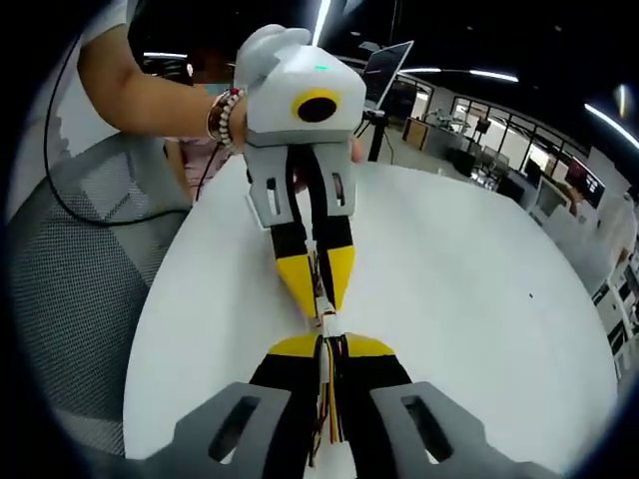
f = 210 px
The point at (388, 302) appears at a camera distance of 8.7 inches.
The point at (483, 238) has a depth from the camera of 14.6 inches.
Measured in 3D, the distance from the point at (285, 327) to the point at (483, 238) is 17.2 inches.
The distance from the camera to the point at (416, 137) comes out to 159.3 inches.
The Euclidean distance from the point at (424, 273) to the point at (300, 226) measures 7.8 inches.
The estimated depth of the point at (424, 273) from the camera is 10.3 inches.
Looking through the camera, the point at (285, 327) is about 7.2 inches away.
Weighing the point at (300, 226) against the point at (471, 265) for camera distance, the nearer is the point at (300, 226).
